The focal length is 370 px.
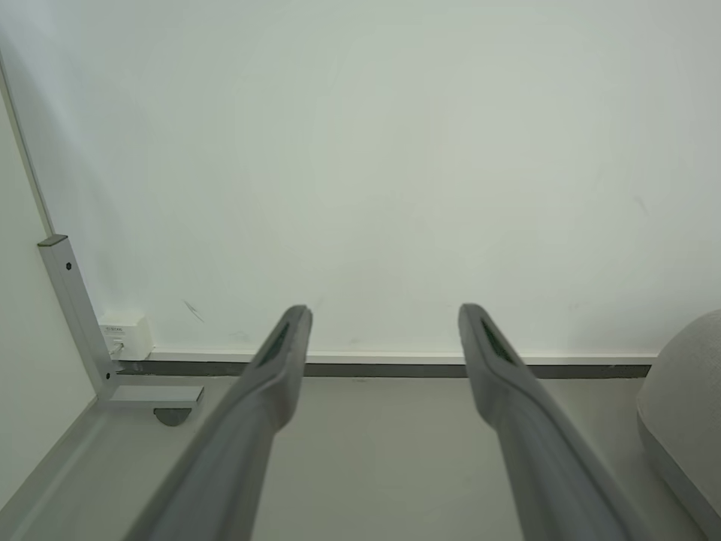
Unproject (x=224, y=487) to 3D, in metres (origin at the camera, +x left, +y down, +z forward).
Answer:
(0.023, 0.036, 0.059)

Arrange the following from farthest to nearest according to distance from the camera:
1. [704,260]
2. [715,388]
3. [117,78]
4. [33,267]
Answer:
1. [704,260]
2. [117,78]
3. [33,267]
4. [715,388]

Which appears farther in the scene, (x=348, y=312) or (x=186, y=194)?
(x=348, y=312)

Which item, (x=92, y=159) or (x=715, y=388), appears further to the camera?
(x=92, y=159)

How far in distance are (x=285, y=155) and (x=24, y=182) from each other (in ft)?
1.220

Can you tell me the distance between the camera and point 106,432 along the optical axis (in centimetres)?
67.5

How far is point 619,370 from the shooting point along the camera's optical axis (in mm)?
824

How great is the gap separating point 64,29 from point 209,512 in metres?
0.784

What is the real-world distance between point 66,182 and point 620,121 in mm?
979

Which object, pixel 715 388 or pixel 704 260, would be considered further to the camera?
pixel 704 260

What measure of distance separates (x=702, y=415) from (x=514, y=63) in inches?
23.71

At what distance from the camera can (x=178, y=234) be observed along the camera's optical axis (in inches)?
27.36

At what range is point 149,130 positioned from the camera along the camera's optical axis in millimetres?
623

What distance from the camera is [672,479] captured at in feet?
1.747

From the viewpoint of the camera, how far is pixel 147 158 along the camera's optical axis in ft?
2.101

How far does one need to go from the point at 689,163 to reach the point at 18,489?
1203 millimetres

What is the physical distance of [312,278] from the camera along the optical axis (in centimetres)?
73.1

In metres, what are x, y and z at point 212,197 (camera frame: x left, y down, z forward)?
(0.266, -0.129, 0.668)

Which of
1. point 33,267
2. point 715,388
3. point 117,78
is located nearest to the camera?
point 715,388

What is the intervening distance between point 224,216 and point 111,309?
0.328 m

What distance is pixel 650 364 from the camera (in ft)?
2.661

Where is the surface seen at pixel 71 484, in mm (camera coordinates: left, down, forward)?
(476, 351, 577)

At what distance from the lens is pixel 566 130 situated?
61.9 centimetres
